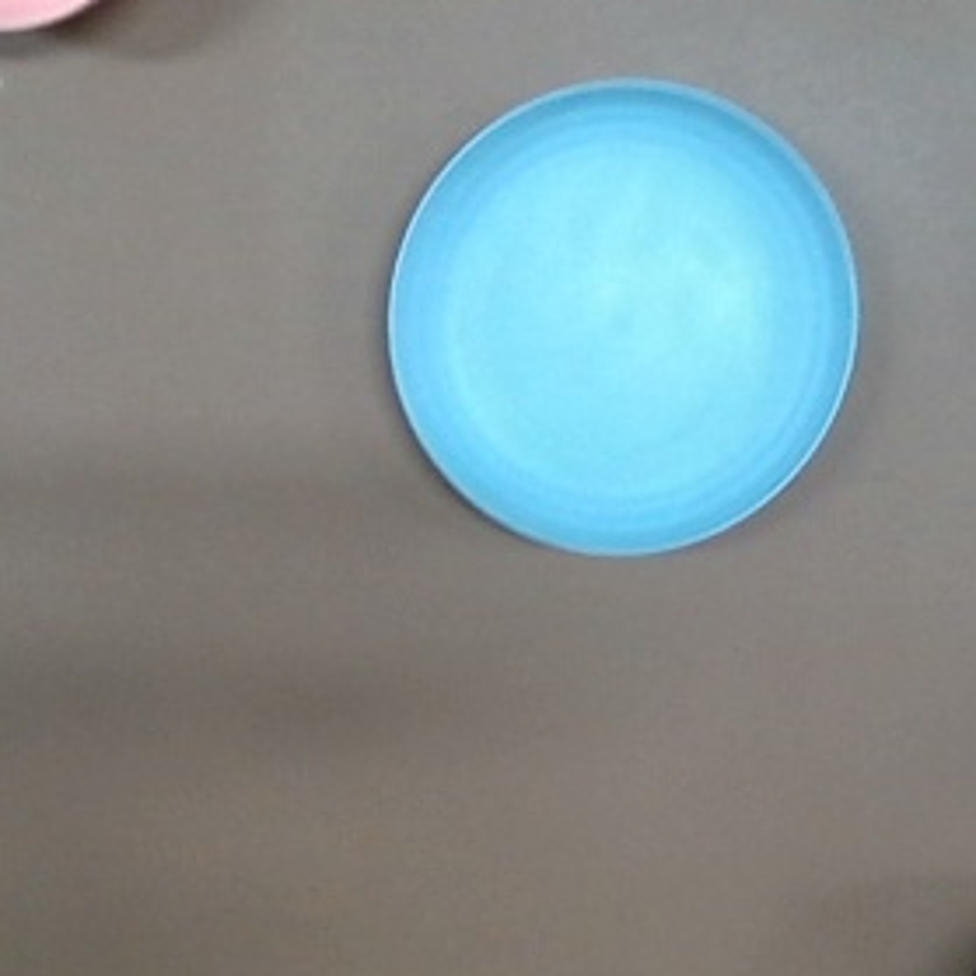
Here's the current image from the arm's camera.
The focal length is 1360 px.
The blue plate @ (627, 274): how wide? 8.0in
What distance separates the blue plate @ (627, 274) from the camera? 23.5in
